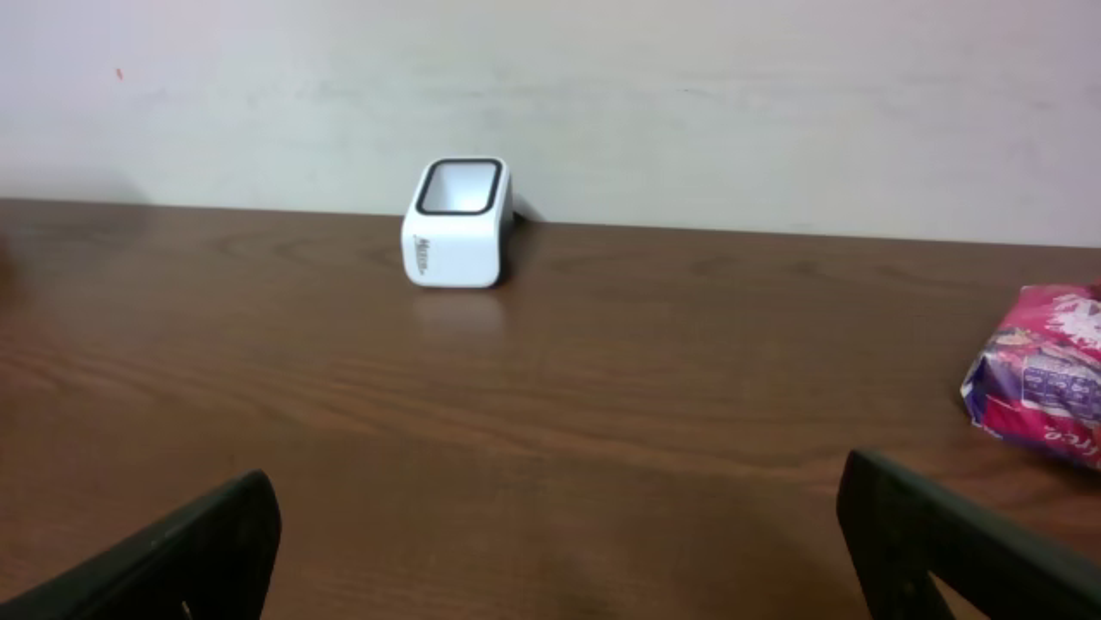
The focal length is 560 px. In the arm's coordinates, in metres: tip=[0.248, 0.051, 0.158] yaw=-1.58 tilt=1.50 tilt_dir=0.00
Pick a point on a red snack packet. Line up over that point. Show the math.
Red snack packet: at (1029, 390)
Going straight down, the gripper lands: below the picture
Gap right in the picture ≈ 0.258 m
Gap up in the picture ≈ 0.178 m
Picture right, in the arm's axes = (cos(yaw), sin(yaw)) = (cos(-1.58), sin(-1.58)) = (-0.009, -1.000)
Picture up, in the arm's axes = (-sin(yaw), cos(yaw)) = (1.000, -0.009)
Move = gap right × picture right + gap up × picture up = 0.258 × (-0.009, -1.000) + 0.178 × (1.000, -0.009) = (0.176, -0.260) m
New position = tip + move = (0.248, 0.051) + (0.176, -0.260) = (0.424, -0.209) m
Length of the move = √(0.176² + (-0.260)²) = 0.314 m
Lined up to begin with (within 0.02 m)? 0.314 ≥ 0.02, so no
